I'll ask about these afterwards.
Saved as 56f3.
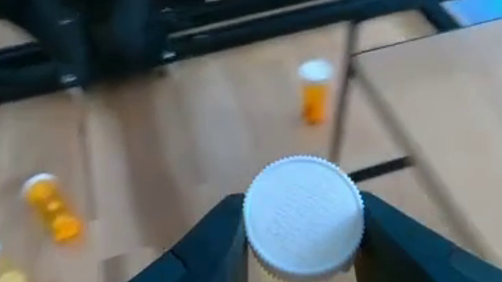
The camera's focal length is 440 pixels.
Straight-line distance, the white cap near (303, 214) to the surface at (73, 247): 332 millimetres.
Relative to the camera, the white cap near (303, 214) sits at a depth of 93 millimetres.
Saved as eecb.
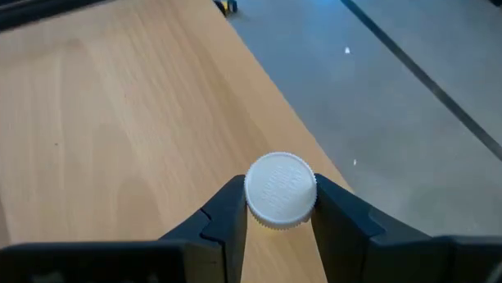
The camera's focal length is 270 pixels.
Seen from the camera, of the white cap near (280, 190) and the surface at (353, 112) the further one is the surface at (353, 112).
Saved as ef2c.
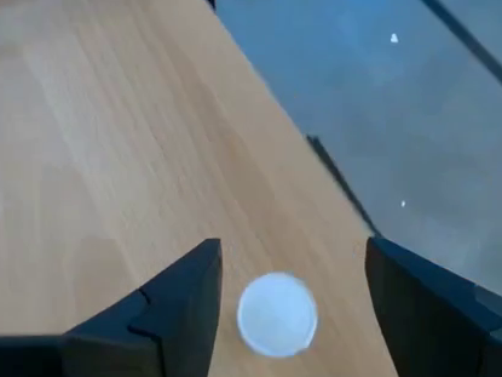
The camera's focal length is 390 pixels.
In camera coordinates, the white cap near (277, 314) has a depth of 128 millimetres.
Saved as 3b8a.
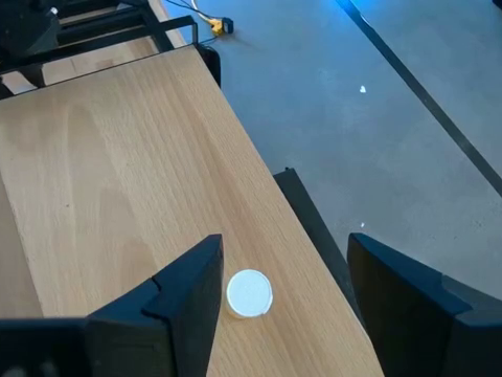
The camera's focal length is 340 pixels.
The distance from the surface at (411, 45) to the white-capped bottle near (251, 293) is 2083 millimetres.
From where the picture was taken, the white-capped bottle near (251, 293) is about 193 millimetres away.
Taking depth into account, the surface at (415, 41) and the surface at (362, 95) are 561 millimetres apart.
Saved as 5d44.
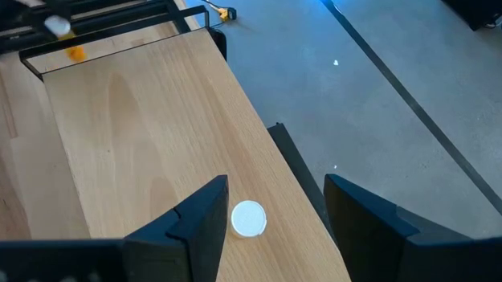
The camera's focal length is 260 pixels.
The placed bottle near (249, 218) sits 193 millimetres from the camera.
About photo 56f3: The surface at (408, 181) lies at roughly 394 millimetres from the camera.
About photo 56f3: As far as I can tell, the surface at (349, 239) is 91 millimetres from the camera.
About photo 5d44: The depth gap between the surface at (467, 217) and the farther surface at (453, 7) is 714 millimetres.
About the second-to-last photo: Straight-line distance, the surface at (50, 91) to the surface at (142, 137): 96 millimetres.
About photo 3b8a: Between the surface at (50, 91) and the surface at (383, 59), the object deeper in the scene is the surface at (383, 59).
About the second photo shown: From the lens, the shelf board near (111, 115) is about 193 millimetres away.
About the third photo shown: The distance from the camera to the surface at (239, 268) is 196 millimetres.
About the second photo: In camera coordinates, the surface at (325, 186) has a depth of 92 millimetres.
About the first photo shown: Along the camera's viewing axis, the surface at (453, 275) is 64 millimetres out.
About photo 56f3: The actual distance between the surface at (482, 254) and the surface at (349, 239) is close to 137 millimetres.
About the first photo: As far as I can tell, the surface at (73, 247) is 374 millimetres from the camera.
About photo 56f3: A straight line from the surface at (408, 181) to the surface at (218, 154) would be 177 millimetres long.
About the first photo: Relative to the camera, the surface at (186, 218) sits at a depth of 385 millimetres.
